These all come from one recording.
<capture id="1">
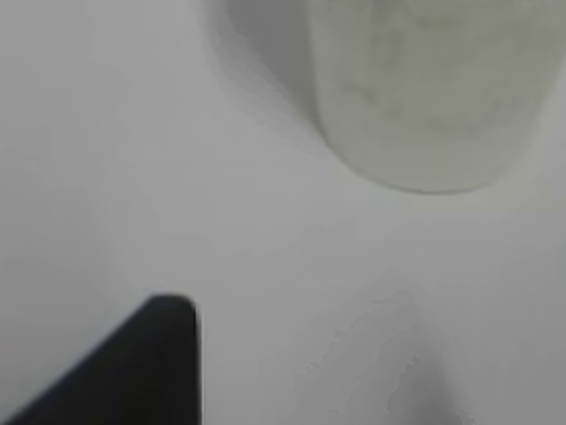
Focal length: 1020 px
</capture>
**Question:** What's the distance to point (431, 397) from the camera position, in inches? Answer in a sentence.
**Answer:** From the viewpoint of this photo, point (431, 397) is 8 inches away.

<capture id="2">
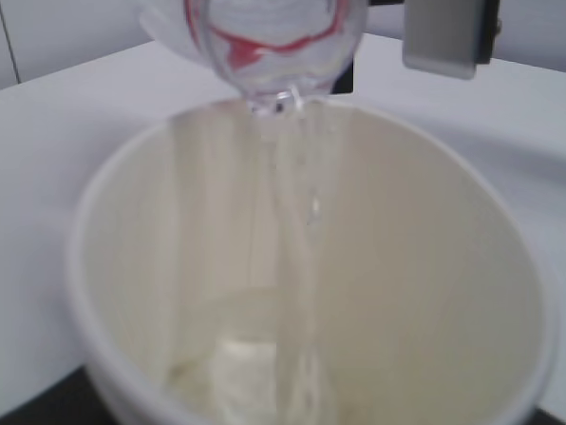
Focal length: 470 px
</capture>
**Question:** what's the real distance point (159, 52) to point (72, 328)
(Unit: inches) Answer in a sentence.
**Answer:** The Euclidean distance from point (159, 52) to point (72, 328) measures 15 inches.

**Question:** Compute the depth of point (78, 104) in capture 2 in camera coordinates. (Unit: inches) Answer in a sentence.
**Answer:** Relative to the camera, point (78, 104) in capture 2 sits at a depth of 15 inches.

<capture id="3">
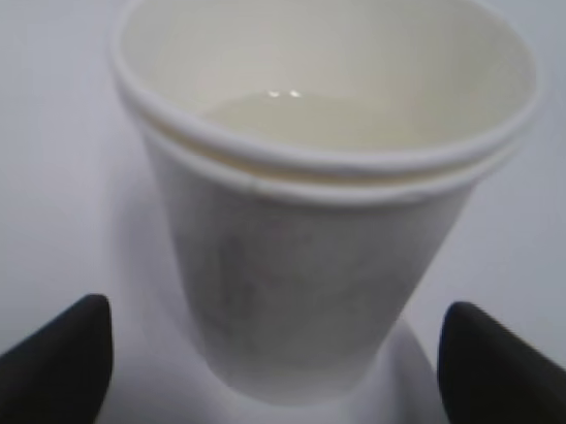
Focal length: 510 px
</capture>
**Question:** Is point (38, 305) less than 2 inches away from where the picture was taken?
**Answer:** No

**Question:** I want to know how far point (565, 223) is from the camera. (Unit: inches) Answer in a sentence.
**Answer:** The distance between the lens and point (565, 223) is 7 inches.

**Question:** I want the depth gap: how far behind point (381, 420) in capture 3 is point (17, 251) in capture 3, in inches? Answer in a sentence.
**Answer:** The additional distance from the camera to point (17, 251) in capture 3, beyond point (381, 420) in capture 3, is 1 inch.

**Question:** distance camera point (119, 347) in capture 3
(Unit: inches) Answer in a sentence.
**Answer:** Looking through the camera, point (119, 347) in capture 3 is about 5 inches away.

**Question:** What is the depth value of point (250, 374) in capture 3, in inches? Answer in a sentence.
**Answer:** Point (250, 374) in capture 3 lies at roughly 5 inches from the camera.

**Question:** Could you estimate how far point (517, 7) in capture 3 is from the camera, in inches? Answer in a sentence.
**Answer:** The distance between the camera and point (517, 7) in capture 3 comes out to 13 inches.

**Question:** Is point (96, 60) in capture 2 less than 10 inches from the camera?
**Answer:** No

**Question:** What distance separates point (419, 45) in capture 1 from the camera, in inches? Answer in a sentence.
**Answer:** From where the picture was taken, point (419, 45) in capture 1 is about 7 inches away.

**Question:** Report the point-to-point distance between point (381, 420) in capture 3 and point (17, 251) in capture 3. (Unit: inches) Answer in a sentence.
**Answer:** As the crow flies, point (381, 420) in capture 3 to point (17, 251) in capture 3 is 4 inches.

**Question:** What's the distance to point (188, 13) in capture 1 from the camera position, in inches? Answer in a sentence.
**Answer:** The scene depth at point (188, 13) in capture 1 is 10 inches.

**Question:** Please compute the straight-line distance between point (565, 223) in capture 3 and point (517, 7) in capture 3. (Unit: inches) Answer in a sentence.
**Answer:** Point (565, 223) in capture 3 and point (517, 7) in capture 3 sit about 8 inches from each other.

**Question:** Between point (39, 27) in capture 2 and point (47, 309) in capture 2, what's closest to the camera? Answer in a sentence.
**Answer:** Of the two, point (39, 27) in capture 2 and point (47, 309) in capture 2, the one nearest the camera is point (47, 309) in capture 2.

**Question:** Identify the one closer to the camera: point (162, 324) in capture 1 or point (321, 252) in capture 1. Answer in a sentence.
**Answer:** Comparing how far point (162, 324) in capture 1 and point (321, 252) in capture 1 are from the camera, the nearer is point (162, 324) in capture 1.

